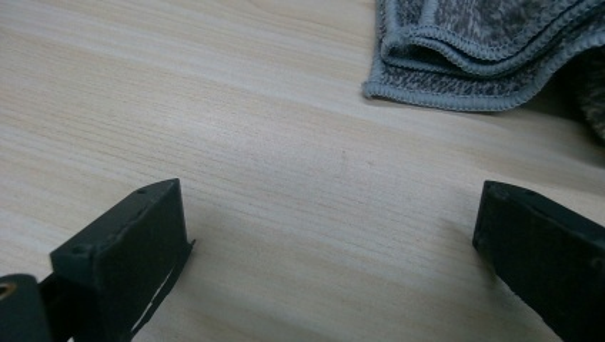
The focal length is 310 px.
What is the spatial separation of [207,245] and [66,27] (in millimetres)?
131

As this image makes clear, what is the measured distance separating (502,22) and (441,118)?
4.0 cm

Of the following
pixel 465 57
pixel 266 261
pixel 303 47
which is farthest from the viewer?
pixel 303 47

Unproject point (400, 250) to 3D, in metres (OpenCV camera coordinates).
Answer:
(0.030, 0.025, 0.096)

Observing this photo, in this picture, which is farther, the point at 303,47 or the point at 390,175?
the point at 303,47

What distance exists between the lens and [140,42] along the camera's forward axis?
14.0 cm

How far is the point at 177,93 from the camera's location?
0.126 metres

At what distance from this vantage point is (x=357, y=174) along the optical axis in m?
0.108

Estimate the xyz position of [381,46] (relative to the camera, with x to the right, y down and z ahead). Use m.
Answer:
(0.032, -0.050, 0.125)

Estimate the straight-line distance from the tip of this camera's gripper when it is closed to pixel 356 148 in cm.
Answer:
1.8

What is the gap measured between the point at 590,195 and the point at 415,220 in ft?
0.201

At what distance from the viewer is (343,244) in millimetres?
97

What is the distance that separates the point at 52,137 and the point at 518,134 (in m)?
0.175

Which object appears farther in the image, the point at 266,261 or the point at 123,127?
the point at 123,127

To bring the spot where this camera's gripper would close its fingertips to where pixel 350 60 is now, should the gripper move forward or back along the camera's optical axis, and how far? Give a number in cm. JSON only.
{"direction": "forward", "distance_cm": 2.2}

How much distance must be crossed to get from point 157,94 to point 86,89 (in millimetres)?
30

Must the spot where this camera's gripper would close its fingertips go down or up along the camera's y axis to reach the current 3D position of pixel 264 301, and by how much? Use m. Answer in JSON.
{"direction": "down", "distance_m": 0.031}

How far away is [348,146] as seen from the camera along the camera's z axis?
4.48 inches

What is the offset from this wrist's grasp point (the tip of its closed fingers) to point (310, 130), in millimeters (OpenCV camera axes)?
(-6, -22, 5)

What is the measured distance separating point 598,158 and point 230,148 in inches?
5.24

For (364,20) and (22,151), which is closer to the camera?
(22,151)

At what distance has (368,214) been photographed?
3.99 inches

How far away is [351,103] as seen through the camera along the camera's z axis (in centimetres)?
12.3

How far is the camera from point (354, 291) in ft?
0.296

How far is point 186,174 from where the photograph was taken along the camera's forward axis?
108 mm

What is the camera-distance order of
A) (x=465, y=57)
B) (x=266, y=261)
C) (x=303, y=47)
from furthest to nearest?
(x=303, y=47), (x=465, y=57), (x=266, y=261)

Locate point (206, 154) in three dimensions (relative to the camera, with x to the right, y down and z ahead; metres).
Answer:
(-0.035, -0.006, 0.112)
